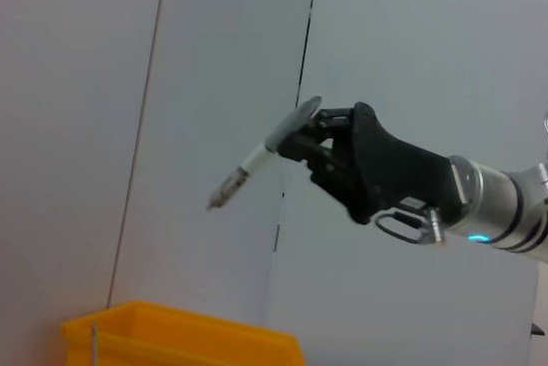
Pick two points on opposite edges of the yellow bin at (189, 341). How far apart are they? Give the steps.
True size ≈ 21.4 cm
Edge pixels: (63, 333), (286, 333)
Size in the image = 286 − 63 = 223 px
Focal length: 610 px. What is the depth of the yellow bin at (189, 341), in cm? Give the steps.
Distance = focal length × true size / size in the image = 610 × 21.4 / 223 = 58.5 cm
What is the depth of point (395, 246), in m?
0.94
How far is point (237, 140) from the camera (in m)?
0.84
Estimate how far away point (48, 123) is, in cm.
52.8
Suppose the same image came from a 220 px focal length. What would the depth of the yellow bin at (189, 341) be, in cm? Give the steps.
Distance = focal length × true size / size in the image = 220 × 21.4 / 223 = 21.1 cm
